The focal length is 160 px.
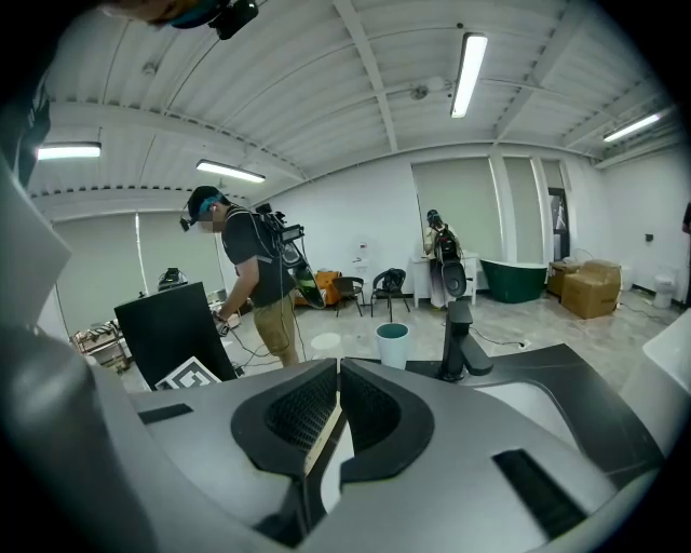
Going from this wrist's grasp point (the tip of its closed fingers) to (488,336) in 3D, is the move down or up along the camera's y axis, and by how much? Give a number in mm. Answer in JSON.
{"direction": "down", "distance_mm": 587}

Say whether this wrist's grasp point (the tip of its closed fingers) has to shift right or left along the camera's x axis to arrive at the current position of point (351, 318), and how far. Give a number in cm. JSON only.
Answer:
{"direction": "right", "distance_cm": 16.6}

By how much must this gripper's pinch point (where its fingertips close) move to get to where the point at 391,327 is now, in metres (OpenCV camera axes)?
(0.136, 0.077, 0.292)

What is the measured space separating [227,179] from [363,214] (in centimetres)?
279.9

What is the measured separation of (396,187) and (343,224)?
1.179 m

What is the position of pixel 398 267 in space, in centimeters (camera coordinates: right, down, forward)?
(103.8, -17.7, 283.2)

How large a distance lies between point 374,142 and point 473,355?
10.321ft

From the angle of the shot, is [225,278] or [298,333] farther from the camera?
[225,278]

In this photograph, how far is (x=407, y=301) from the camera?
8.840 feet

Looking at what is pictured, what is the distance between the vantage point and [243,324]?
2697 millimetres

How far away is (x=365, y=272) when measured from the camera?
289.4 cm

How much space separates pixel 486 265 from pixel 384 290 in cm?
163.5

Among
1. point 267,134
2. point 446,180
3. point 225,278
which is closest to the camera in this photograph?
point 267,134

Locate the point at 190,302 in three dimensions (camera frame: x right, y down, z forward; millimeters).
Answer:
(-575, 99, 490)

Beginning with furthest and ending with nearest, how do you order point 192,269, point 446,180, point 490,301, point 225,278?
point 225,278 → point 192,269 → point 446,180 → point 490,301

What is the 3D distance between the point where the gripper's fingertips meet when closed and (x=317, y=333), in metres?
2.196

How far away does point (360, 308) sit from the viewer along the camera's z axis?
259.7cm

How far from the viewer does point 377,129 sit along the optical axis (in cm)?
190.3

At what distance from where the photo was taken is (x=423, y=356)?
1.387 metres

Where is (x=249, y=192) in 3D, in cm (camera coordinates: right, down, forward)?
(-224.8, -208.6, 346.9)

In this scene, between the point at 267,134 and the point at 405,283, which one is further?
the point at 405,283

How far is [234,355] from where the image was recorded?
69.94 inches

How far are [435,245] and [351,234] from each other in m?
1.561

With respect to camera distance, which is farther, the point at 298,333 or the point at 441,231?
the point at 298,333

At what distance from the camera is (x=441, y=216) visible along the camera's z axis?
2490mm

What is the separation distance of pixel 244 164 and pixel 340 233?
2135 mm

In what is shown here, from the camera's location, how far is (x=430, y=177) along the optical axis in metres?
2.412
